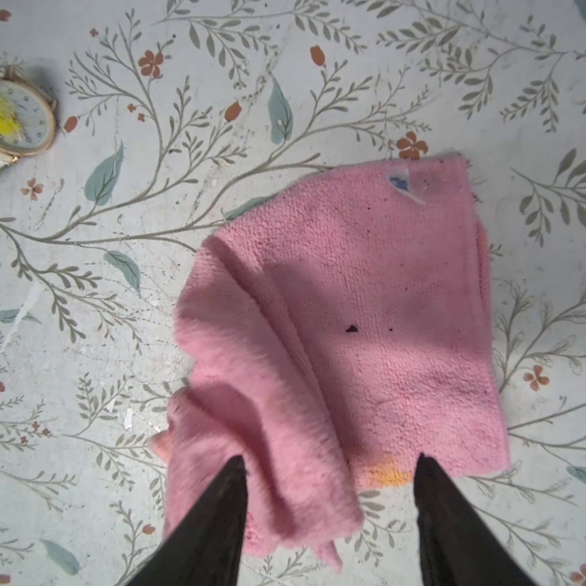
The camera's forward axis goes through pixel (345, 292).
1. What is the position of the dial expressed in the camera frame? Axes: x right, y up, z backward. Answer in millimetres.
(-154, 74, -158)
